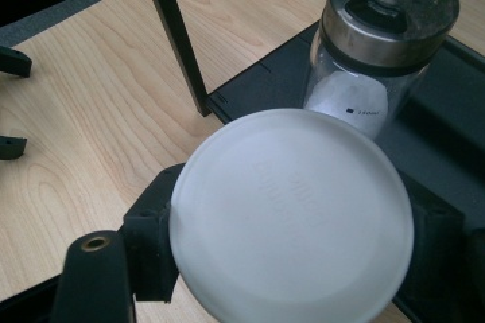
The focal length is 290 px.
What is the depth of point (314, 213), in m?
0.07
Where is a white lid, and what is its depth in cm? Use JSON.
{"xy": [291, 225], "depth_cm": 7.2}
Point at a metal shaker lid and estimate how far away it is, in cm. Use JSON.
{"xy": [385, 34], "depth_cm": 11.3}
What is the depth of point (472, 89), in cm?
22.4
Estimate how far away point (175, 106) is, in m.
0.25
